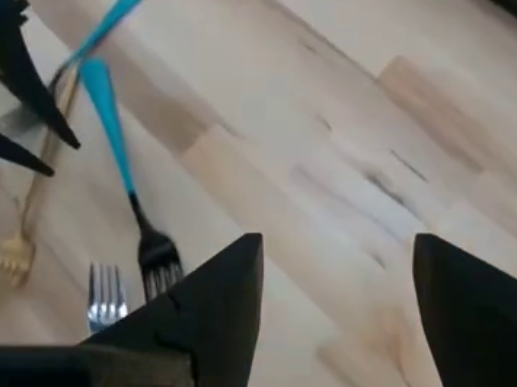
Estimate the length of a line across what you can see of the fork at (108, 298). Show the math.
True span ≈ 2.3 cm
Edges: (89, 298), (125, 298)
Span in the image = 125 - 89 = 36 px
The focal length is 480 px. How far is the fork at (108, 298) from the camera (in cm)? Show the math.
Distance = focal length · true span / span in the image = 480 · 2.3 / 36 = 30.7 cm
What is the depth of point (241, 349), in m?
0.08
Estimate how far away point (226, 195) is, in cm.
30.5
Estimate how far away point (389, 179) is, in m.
0.29
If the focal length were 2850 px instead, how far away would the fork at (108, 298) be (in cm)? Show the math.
Distance = focal length · true span / span in the image = 2850 · 2.3 / 36 = 182.1 cm
